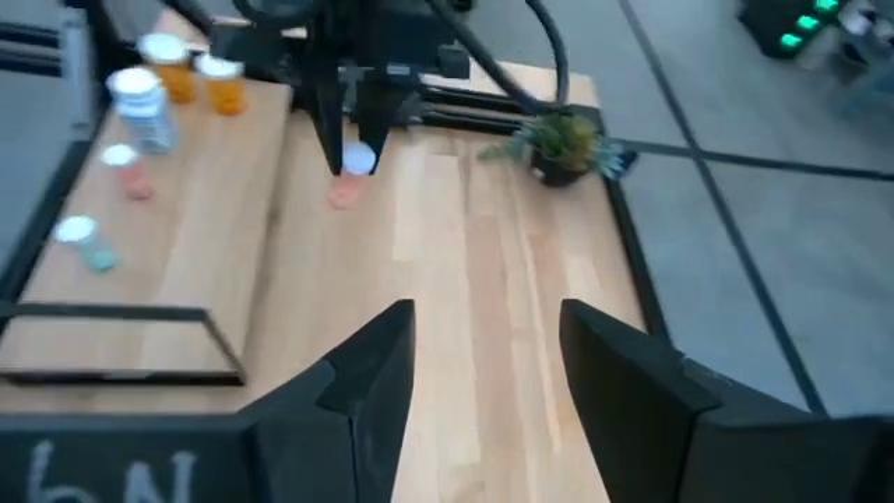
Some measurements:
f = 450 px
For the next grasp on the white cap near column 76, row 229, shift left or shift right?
The answer is left.

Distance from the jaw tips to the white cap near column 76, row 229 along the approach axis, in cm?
The white cap near column 76, row 229 is 27.6 centimetres ahead.

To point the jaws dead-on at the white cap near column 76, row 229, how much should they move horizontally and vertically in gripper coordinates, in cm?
You'd move 34.0 centimetres to the left and 6.7 centimetres down.

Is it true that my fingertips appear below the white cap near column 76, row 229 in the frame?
Yes.

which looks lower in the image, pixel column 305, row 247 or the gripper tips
The gripper tips are lower in the image.

